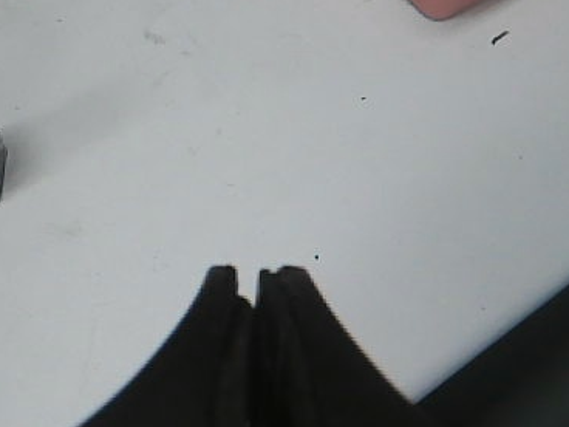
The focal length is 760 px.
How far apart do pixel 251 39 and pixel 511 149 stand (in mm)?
168

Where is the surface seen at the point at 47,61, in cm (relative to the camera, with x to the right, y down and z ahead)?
(-14.2, -9.1, 44.7)

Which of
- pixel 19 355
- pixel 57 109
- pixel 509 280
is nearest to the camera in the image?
pixel 19 355

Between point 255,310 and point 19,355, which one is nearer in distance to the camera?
point 255,310

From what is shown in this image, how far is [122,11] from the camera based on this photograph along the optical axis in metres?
0.466

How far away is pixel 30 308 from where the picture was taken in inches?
15.09

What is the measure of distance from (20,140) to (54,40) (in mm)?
71

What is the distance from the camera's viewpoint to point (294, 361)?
0.292 ft

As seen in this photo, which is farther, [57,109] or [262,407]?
[57,109]

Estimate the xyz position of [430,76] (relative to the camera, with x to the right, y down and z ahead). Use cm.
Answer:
(8.9, -8.3, 45.9)

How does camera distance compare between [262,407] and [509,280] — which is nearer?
[262,407]

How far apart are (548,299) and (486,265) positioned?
1.43 inches

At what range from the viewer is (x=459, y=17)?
479 mm

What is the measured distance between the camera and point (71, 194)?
41.1cm

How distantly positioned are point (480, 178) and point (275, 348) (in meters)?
0.350

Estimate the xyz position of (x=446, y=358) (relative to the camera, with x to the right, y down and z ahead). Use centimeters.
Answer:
(8.0, 7.1, 38.8)

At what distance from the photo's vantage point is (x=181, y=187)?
1.370 ft

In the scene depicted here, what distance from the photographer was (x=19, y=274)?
1.281 feet

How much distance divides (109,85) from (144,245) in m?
0.105

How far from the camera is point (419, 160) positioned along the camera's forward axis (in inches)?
17.10

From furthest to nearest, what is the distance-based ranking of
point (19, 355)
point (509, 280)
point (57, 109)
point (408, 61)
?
point (408, 61), point (57, 109), point (509, 280), point (19, 355)

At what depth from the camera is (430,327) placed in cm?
39.4

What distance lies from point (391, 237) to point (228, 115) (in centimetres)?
11.8
